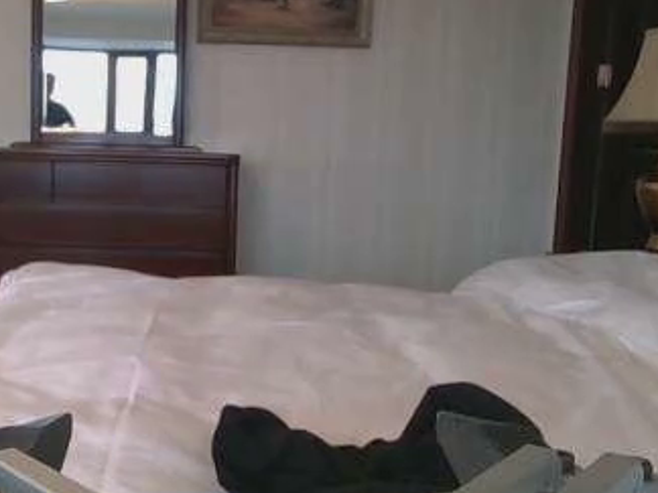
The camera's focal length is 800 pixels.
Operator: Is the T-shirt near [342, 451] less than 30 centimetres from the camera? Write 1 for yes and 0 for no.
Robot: 0
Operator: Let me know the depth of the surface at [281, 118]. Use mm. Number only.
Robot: 3754
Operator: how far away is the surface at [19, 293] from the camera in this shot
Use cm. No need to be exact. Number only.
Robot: 148
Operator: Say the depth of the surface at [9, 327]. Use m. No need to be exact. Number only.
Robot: 1.21
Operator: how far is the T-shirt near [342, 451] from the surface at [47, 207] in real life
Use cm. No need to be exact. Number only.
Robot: 270
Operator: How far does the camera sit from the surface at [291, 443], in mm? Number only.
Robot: 671
